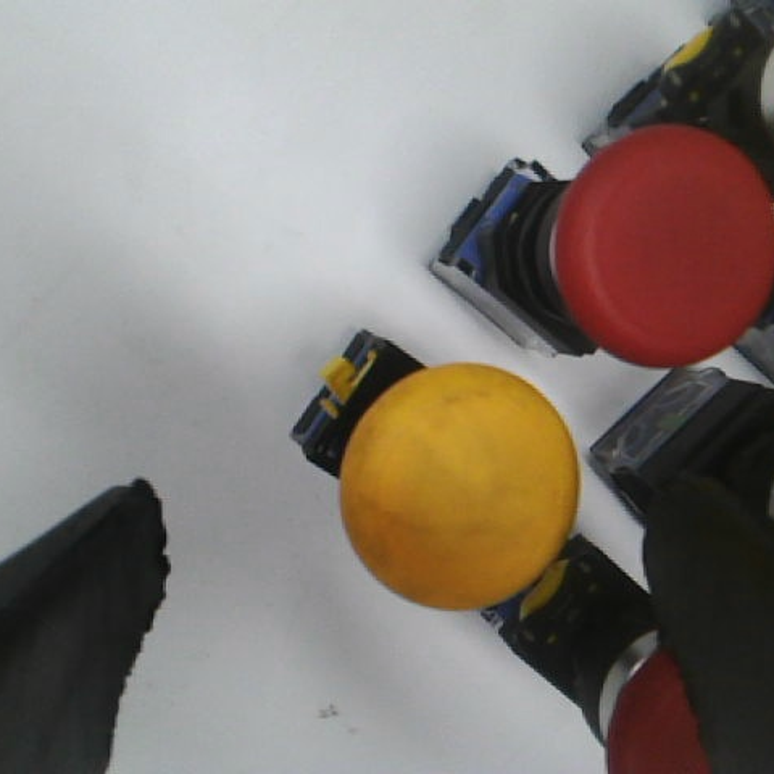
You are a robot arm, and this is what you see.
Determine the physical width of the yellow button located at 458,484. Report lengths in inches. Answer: Somewhere near 1.5 in.
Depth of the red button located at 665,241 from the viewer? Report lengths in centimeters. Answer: The red button located at 665,241 sits about 12.4 cm away.
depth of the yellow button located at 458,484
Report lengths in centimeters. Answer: Close to 11.9 cm.
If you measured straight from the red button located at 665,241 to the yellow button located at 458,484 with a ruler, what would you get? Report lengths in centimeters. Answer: Roughly 5.0 cm.
